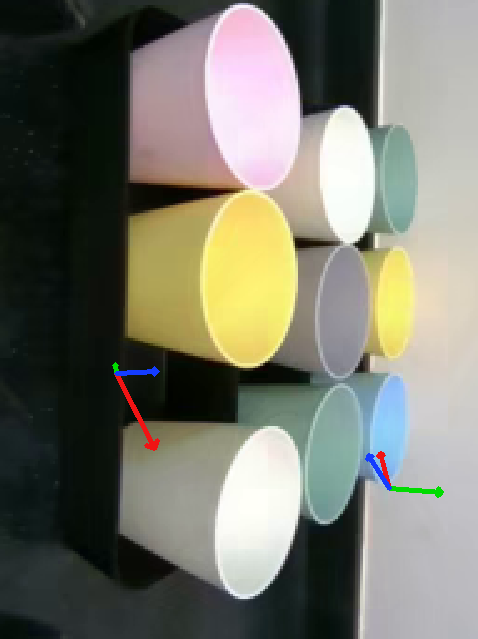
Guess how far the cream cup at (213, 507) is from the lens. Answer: approximately 9.6 inches
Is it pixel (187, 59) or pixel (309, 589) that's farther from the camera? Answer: pixel (309, 589)
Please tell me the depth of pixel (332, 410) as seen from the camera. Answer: approximately 14.4 inches
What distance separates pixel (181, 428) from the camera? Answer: approximately 11.2 inches
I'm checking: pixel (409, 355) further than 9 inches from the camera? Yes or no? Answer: yes
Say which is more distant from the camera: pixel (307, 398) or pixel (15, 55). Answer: pixel (307, 398)
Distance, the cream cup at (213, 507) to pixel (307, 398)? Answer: approximately 4.1 inches
